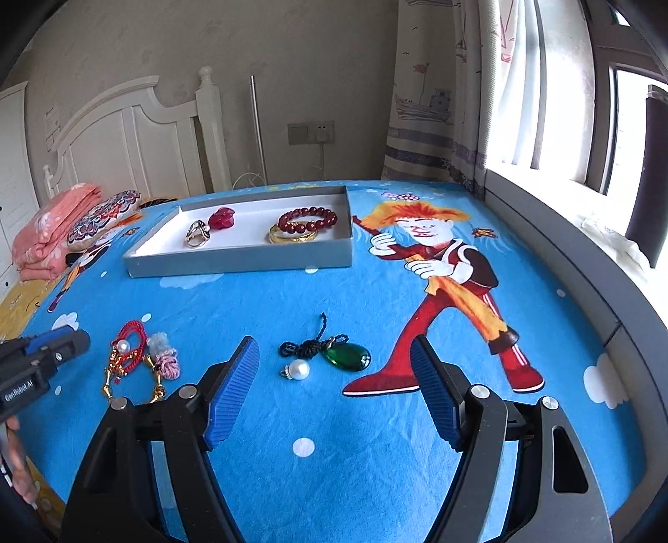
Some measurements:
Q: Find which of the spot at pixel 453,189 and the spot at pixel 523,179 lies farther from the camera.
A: the spot at pixel 453,189
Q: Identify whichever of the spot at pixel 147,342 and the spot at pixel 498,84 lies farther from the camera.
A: the spot at pixel 498,84
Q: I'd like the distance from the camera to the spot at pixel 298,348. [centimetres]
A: about 17.9 centimetres
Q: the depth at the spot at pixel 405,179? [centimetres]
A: about 64.6 centimetres
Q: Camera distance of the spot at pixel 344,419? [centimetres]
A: about 13.8 centimetres
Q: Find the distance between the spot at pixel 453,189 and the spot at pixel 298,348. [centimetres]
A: about 44.4 centimetres
